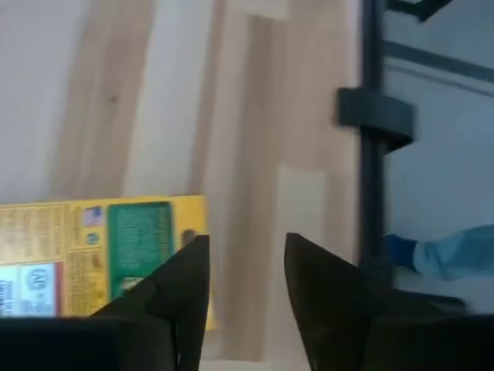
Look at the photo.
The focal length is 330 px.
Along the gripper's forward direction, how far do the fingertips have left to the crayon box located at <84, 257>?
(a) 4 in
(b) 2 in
(b)
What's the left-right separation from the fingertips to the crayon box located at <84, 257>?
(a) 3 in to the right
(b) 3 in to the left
(b)
